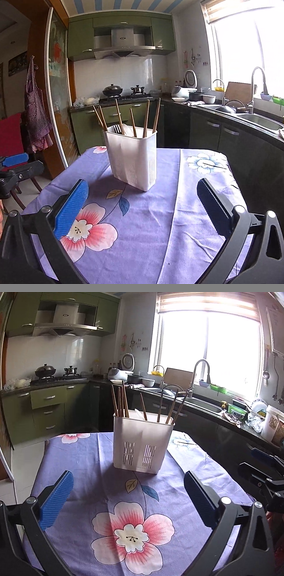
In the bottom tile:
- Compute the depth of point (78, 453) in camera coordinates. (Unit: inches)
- roughly 15.8 inches
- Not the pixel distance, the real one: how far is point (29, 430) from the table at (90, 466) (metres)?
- roughly 1.607 metres
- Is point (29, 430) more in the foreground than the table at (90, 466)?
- no
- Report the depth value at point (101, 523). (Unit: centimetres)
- roughly 21.6 centimetres
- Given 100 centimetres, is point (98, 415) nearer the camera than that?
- no
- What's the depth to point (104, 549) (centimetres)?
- roughly 16.6 centimetres
